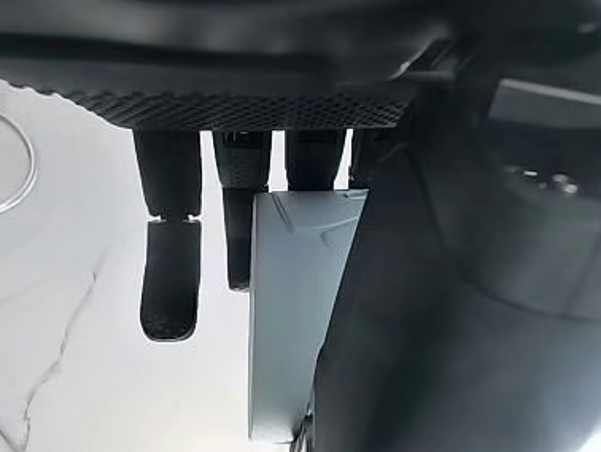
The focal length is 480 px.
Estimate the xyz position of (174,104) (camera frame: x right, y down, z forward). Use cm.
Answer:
(-2.2, -2.2, 8.4)

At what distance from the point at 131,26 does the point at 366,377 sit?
0.057m

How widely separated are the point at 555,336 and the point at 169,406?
85.1 cm

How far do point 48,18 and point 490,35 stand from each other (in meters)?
0.049

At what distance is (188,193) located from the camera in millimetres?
147

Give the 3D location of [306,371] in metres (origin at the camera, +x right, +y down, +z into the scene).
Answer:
(0.001, 0.036, 0.119)

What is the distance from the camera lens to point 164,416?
0.809 m

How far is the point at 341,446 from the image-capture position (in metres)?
0.079

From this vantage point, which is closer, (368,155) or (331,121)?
(331,121)

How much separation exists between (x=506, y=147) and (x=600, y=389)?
0.035 metres

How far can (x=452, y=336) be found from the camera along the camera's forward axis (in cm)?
6.5

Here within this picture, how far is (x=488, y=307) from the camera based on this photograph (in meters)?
0.062

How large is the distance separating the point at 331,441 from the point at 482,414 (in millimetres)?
26

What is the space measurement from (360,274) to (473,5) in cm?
3.9

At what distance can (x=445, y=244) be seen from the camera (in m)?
0.062

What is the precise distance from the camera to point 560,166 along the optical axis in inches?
2.20

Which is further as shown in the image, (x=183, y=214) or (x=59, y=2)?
(x=183, y=214)

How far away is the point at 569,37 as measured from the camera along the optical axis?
5.5cm

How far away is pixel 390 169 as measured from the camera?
0.067m

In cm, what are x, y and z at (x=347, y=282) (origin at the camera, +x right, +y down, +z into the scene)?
(0.7, 0.9, 7.7)

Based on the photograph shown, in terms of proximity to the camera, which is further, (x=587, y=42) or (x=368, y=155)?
(x=368, y=155)

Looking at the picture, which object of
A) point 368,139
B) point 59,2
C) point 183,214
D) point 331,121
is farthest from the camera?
point 183,214

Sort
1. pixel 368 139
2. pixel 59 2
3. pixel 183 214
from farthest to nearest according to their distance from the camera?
pixel 183 214
pixel 368 139
pixel 59 2
